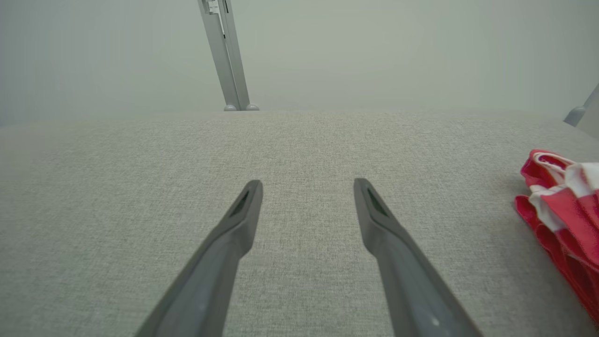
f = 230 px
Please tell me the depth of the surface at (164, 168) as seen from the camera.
24.5 cm.
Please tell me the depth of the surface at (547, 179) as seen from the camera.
18.2 cm.
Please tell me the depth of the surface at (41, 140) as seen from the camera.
32.0 cm.
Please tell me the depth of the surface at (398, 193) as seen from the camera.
20.7 cm.
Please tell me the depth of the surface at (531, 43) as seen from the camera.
51.4 cm.
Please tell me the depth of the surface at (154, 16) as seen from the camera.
54.3 cm.
